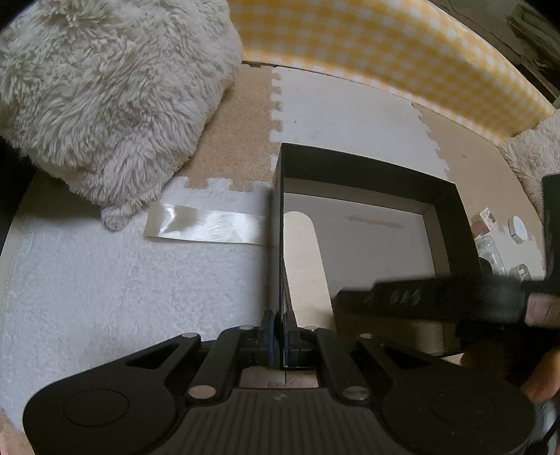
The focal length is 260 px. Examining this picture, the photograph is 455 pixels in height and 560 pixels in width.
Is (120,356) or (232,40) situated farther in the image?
(232,40)

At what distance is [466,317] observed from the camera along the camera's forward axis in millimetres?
95

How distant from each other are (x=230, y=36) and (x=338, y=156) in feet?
0.681

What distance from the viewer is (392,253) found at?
0.259 meters

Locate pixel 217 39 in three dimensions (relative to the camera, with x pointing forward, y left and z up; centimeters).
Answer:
(20.9, 6.7, 23.8)

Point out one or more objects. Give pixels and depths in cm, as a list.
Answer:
- shiny ribbon strip [207, 226]: 23.2 cm
- fluffy white cushion [105, 98]: 13.0 cm
- black open box [452, 217]: 23.8 cm

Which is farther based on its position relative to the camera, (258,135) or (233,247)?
(258,135)

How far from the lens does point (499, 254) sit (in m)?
0.303

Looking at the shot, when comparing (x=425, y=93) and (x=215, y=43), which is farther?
(x=425, y=93)

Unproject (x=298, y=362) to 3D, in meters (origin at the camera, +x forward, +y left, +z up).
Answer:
(0.102, -0.008, -0.044)

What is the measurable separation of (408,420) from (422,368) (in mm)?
25

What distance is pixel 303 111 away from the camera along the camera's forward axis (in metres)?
0.333

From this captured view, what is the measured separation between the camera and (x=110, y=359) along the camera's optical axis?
0.172m

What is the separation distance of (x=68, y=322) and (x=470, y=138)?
756mm

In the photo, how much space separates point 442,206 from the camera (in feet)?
0.834

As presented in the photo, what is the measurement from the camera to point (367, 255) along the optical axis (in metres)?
0.252

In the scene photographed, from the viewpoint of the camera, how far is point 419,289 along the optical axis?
0.120 metres

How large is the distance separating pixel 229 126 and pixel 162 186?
0.404 ft
